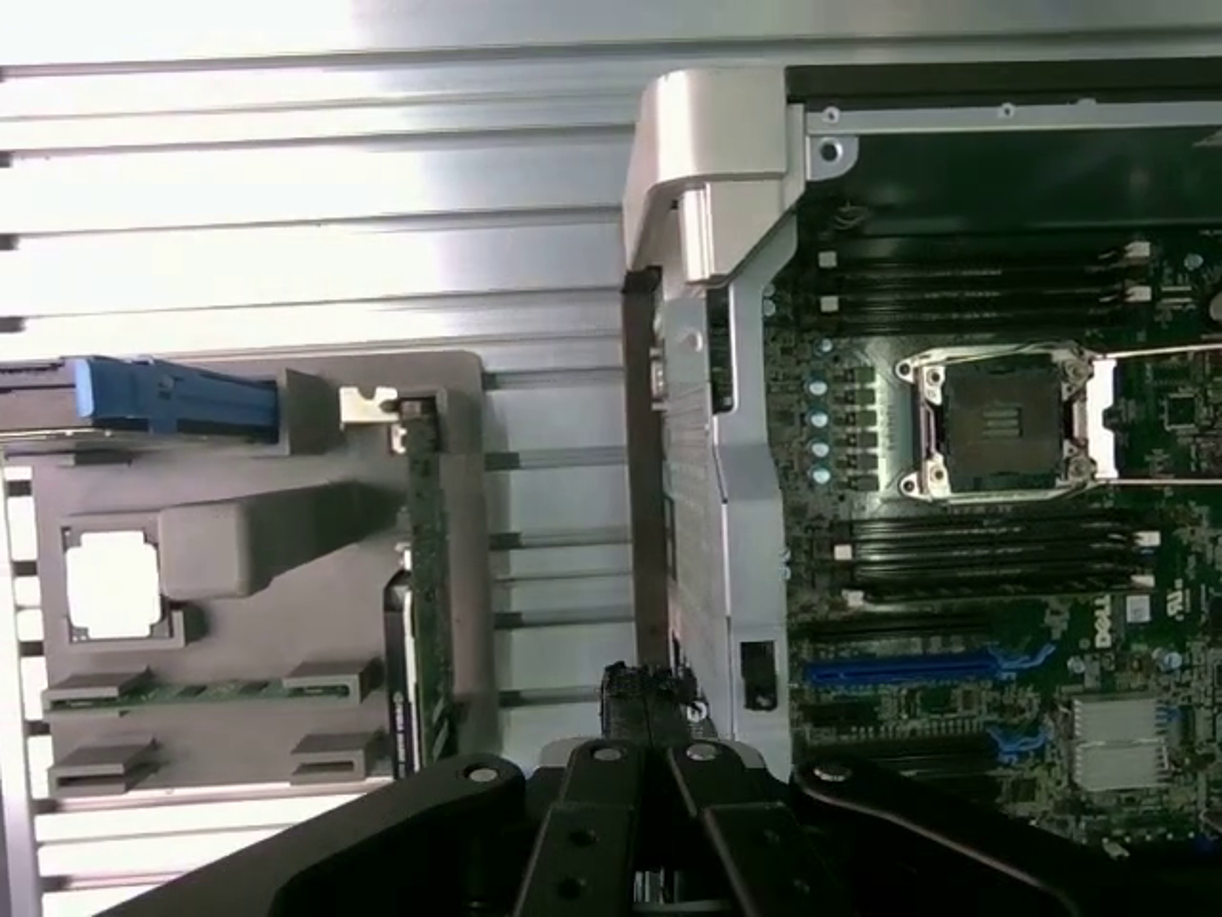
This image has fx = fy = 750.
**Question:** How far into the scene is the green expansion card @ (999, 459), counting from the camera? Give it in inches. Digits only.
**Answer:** 14.2

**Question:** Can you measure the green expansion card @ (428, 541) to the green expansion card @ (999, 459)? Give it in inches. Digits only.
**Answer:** 10.6

